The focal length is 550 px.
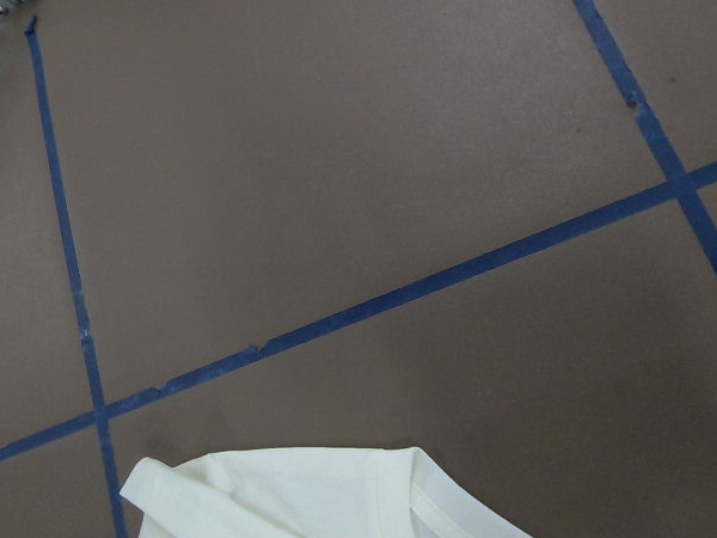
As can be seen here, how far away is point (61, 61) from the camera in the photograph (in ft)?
1.521

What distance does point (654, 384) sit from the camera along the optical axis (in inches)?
11.12

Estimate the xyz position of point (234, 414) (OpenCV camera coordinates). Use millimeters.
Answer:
(-79, 93, 352)

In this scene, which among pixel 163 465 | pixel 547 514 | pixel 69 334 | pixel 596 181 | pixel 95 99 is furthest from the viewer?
pixel 95 99

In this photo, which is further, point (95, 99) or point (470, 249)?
point (95, 99)

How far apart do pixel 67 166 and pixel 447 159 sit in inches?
12.01

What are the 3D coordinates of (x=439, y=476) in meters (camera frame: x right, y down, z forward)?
(0.045, 0.115, 0.307)

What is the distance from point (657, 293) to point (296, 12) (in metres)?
0.300

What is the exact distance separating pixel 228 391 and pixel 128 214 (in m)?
0.158

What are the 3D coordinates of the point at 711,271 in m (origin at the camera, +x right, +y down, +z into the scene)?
(0.180, 0.002, 0.283)

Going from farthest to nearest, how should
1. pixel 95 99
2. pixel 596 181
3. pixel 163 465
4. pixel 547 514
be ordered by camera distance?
pixel 95 99, pixel 163 465, pixel 596 181, pixel 547 514

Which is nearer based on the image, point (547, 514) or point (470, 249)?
point (547, 514)

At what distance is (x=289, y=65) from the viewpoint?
388 millimetres

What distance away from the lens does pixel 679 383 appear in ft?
0.914

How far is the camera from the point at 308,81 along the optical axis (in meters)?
0.381

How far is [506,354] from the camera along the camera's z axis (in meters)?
0.307

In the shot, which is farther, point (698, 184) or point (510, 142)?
point (510, 142)

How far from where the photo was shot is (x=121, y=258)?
0.405 m

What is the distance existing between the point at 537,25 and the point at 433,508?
289mm

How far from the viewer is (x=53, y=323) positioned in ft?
1.360

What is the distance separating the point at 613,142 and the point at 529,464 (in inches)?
7.17

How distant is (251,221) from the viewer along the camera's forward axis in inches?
14.74

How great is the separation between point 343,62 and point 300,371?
20.8 centimetres
